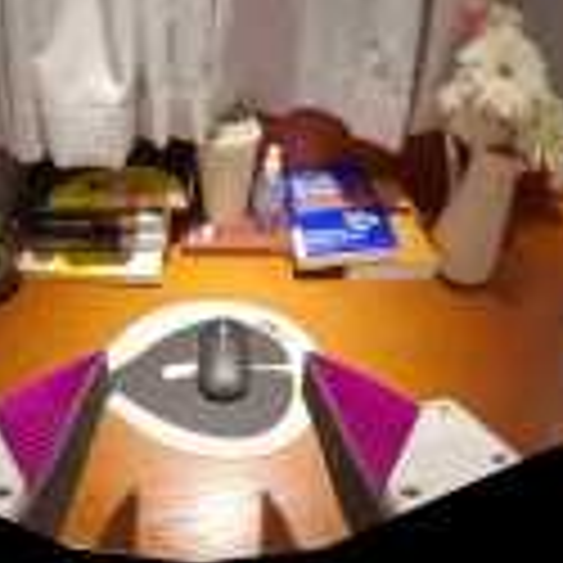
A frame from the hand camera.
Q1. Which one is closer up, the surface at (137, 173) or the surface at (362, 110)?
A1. the surface at (362, 110)

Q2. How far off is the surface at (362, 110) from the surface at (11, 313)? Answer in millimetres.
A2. 544 mm

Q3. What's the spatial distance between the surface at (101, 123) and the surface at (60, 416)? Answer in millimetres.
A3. 332 mm

